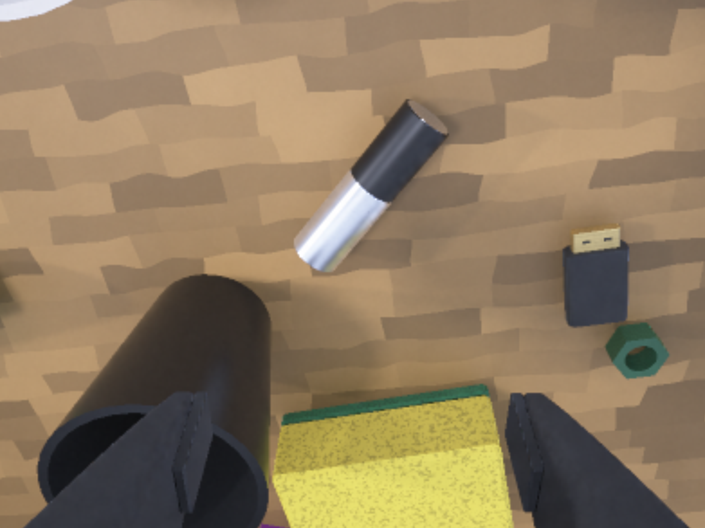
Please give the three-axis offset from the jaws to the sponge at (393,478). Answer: 1.2 cm to the right, then 11.0 cm down, then 7.7 cm forward
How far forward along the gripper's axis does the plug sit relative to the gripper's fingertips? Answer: 10.3 cm
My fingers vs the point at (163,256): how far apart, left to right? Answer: 7.5 cm to the left
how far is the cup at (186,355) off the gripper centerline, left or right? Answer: 5.3 cm to the left
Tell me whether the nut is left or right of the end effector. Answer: Right
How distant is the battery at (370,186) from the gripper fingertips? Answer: 9.6 cm
